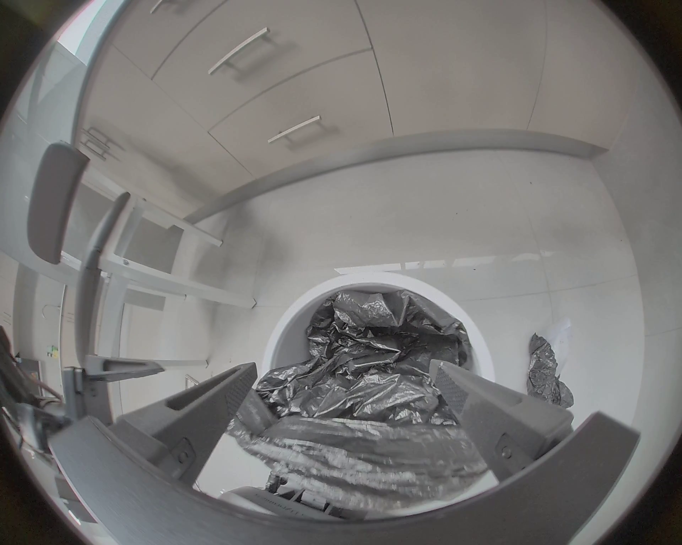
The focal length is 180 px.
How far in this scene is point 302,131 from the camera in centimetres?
38.9

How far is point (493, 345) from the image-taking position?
0.954 ft

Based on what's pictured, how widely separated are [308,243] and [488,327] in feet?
1.621

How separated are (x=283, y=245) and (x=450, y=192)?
0.500m

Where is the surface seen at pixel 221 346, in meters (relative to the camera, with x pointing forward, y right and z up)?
(0.529, -0.405, -0.247)

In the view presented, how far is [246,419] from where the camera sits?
129 millimetres

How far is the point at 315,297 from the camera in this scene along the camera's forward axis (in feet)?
0.628

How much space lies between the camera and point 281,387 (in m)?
0.164

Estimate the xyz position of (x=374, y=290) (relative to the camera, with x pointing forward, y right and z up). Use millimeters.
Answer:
(185, 34, -17)

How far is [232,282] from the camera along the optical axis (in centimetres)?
59.7

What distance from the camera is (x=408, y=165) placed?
0.484m

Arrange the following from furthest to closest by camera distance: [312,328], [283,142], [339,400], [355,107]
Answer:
[283,142] > [355,107] > [312,328] > [339,400]

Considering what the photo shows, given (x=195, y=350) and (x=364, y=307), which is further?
(x=195, y=350)

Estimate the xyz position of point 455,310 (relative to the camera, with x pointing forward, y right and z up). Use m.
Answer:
(0.137, 0.096, -0.032)

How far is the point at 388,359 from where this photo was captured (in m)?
0.175

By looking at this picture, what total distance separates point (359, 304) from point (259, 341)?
16.94 inches

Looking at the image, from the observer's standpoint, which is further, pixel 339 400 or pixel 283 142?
pixel 283 142

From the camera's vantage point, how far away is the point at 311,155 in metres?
0.469

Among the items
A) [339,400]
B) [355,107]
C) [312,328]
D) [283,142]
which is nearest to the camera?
[339,400]

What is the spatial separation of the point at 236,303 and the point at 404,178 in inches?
23.41

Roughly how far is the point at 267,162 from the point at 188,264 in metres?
0.696

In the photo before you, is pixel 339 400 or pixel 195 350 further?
pixel 195 350

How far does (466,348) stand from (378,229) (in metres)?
0.368
